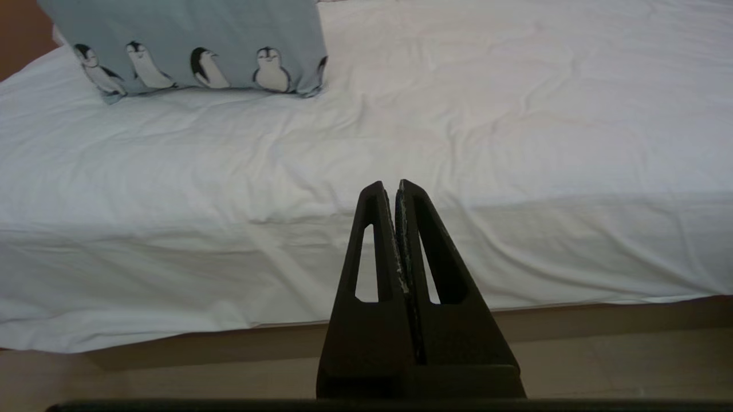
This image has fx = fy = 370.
Relative to the camera, the pillow at [189, 34] sits at a depth of 24.4 in.
Relative to the camera, the spot at pixel [105, 141] sits at a depth of 24.9 in.
Relative to the camera, the spot at pixel [512, 158] sits at a depth of 22.4 in.
Relative to the camera, the spot at pixel [346, 206] sits at a depth of 21.0 in.
Relative to the camera, the spot at pixel [483, 268] sits at a depth of 23.0 in.
Relative to the camera, the spot at pixel [311, 107] sits at a depth of 27.3 in.
